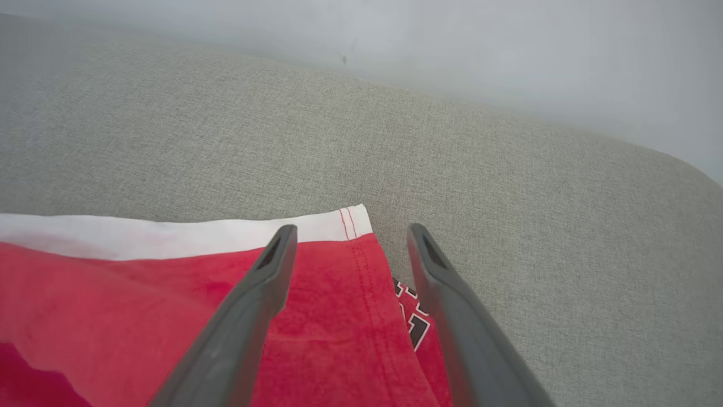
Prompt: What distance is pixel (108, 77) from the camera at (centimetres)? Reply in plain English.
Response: From where the picture was taken, pixel (108, 77) is about 24.3 centimetres away.

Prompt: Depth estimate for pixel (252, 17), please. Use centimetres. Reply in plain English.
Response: Along the camera's viewing axis, pixel (252, 17) is 37.5 centimetres out.

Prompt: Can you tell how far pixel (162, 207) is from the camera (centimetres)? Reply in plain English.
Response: In this image, the depth of pixel (162, 207) is roughly 18.8 centimetres.

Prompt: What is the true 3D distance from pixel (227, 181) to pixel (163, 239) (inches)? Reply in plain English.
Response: Pixel (227, 181) and pixel (163, 239) sit about 2.2 inches from each other.

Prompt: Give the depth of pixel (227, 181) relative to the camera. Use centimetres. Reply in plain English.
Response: In camera coordinates, pixel (227, 181) has a depth of 20.0 centimetres.

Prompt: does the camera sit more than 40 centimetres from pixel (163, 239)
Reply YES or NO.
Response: NO

